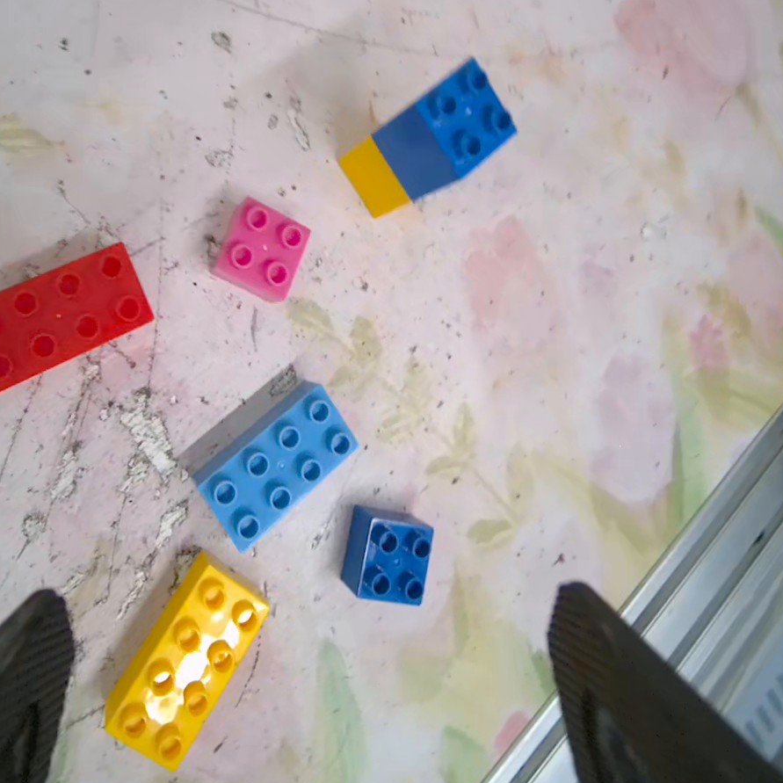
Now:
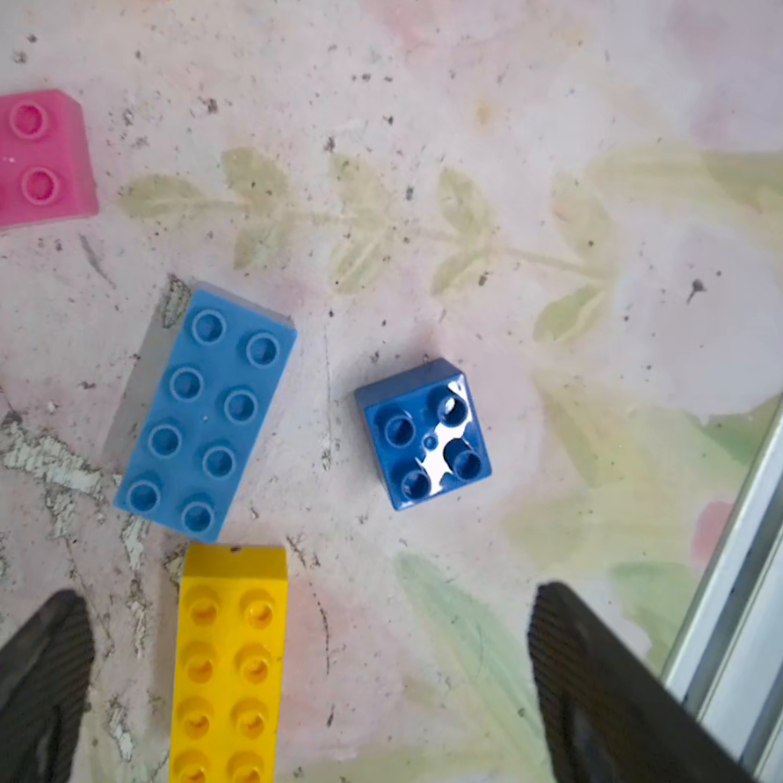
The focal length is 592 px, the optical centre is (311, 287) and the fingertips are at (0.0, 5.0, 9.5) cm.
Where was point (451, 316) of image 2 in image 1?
[428, 492]
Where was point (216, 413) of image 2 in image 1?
[292, 466]
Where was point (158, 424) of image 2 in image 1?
[259, 451]
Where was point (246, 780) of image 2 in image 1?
[165, 751]
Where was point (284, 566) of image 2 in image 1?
[265, 598]
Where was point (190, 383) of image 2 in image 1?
[290, 438]
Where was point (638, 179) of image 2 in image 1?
[555, 474]
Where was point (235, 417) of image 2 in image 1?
[304, 475]
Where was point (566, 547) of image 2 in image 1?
[426, 694]
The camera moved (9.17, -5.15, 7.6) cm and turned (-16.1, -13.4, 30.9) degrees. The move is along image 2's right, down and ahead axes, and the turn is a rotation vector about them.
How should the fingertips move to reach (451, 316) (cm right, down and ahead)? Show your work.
Match in image 1: (428, 492)
Lens distortion: small
With the camera's turn undone = (428, 492) rotated by (16.1, 13.4, -30.9) degrees = (620, 205)
Parallax in x = 620 - 451 = 169 px
Pixels from centre = 620 - 311 = 309 px
Depth = (focal length * move right - pixels from centre * move ahead) / parallax = (592 * 9.17 - 309 * 7.6) / 169 = (5428.64 - 2348.4) / 169 = 3080.24 / 169 = 18.2 cm
Right of the camera = (x - centre x) * depth / focal length = (451 - 311) * 18.2 / 592 = 4.3 cm
Down from the camera = (y - centre y) * depth / focal length = (316 - 287) * 18.2 / 592 = 0.9 cm
From the fingertips = (right, down, depth) - fingertips = (4.3, 0.9, 18.2) - (0.0, 5.0, 9.5) = (4.3, -4.1, 8.7) cm
Would the fingertips close on that exact spot? no
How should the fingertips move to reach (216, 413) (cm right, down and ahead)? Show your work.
Match in image 1: (292, 466)
Lens distortion: small
With the camera's turn undone = (292, 466) rotated by (16.1, 13.4, -30.9) degrees = (475, 252)
Parallax in x = 475 - 216 = 259 px
Pixels from centre = 475 - 311 = 164 px
Depth = (focal length * move right - pixels from centre * move ahead) / parallax = (592 * 9.17 - 164 * 7.6) / 259 = (5428.64 - 1246.4) / 259 = 4182.24 / 259 = 16.1 cm
Right of the camera ≈ -2.6 cm
Down from the camera ≈ 3.2 cm
From the fingertips = (right, down, depth) - fingertips = (-2.6, 3.2, 16.1) - (0.0, 5.0, 9.5) = (-2.6, -1.8, 6.6) cm
Would the fingertips close on that exact spot? no
